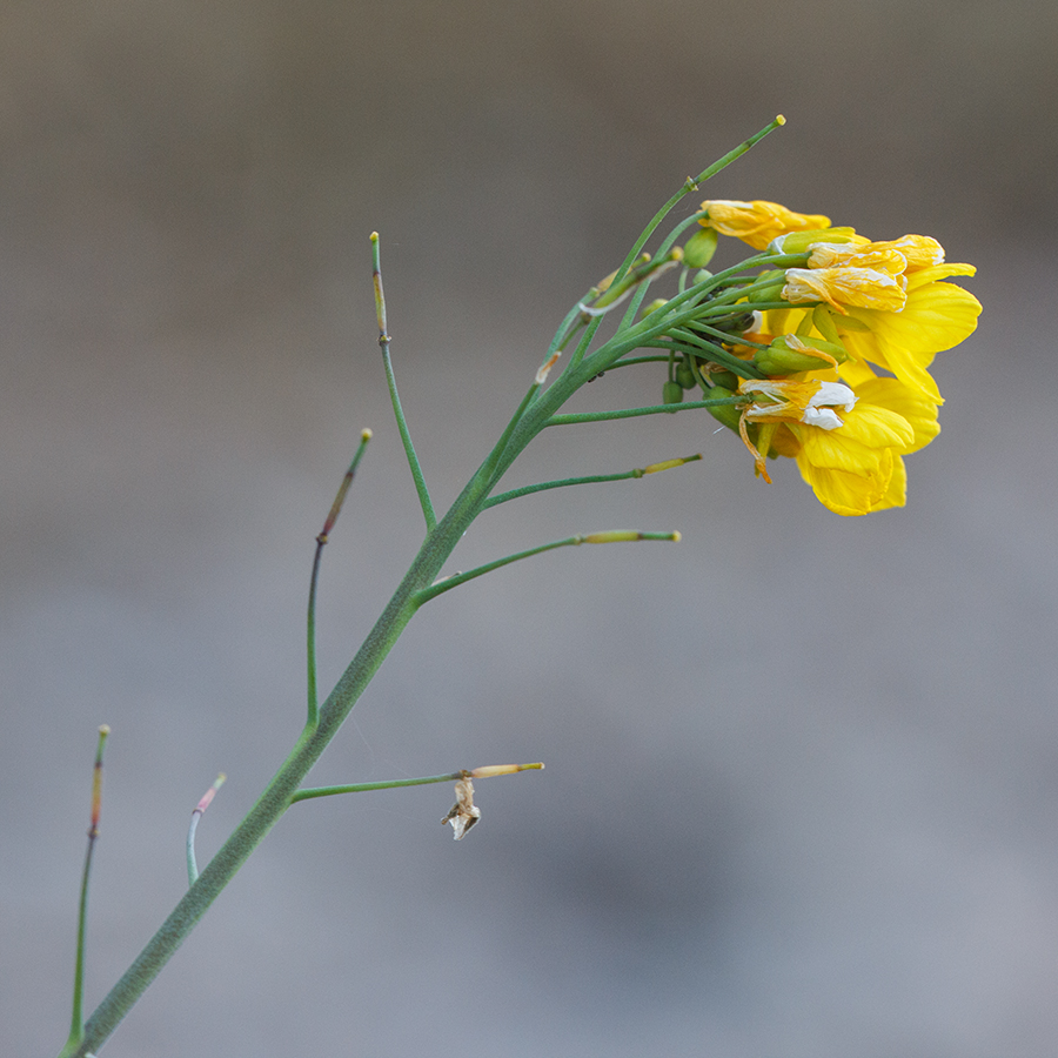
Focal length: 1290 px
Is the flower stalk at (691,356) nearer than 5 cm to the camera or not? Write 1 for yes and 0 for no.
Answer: 0
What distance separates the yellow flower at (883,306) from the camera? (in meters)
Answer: around 0.108 m
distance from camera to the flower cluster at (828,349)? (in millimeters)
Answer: around 109 mm
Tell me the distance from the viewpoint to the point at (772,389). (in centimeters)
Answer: around 10.9 cm
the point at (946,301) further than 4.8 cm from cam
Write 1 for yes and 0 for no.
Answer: 1
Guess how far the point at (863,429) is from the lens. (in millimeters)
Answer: around 109 mm
